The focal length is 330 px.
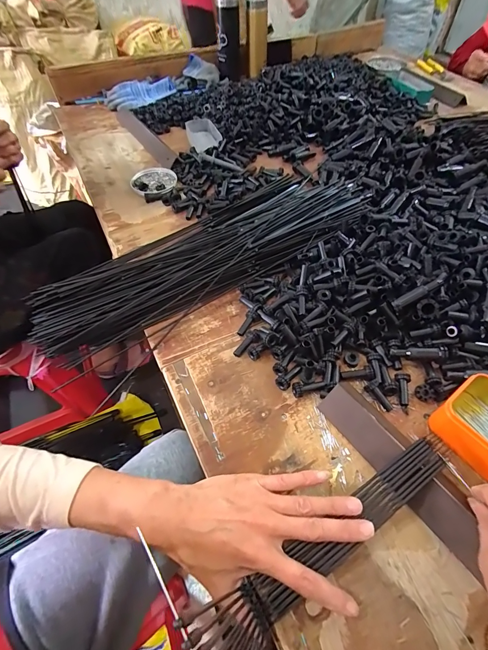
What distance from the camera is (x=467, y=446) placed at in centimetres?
34.1

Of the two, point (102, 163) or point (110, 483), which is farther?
point (102, 163)

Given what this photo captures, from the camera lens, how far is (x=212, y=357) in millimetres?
434

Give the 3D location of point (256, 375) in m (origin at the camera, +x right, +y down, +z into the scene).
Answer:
(0.016, 0.063, 0.417)

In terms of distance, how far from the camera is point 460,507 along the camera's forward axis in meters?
0.31

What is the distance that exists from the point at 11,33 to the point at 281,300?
204.8cm

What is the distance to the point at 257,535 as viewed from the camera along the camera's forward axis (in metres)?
0.29

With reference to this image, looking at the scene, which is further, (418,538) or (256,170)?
(256,170)

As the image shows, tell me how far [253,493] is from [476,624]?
20.7cm

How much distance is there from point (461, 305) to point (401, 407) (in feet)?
0.53

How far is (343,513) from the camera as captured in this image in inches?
11.99

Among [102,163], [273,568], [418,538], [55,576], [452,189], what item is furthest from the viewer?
[102,163]

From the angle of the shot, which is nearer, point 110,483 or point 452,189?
point 110,483

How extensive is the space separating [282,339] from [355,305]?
10.9cm

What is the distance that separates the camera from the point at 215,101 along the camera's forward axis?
30.84 inches

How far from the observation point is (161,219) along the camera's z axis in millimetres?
601

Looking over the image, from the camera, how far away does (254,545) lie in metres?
0.29

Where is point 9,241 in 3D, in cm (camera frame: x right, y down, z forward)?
(-54.8, -19.6, 77.4)

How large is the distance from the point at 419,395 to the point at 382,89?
0.89 m

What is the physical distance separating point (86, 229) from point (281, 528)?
76.7 cm

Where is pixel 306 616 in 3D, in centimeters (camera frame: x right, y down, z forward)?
(5.2, 24.4, 28.5)

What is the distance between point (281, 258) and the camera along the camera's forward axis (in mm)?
501

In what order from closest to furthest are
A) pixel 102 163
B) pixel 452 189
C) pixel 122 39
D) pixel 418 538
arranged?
pixel 418 538 < pixel 452 189 < pixel 102 163 < pixel 122 39
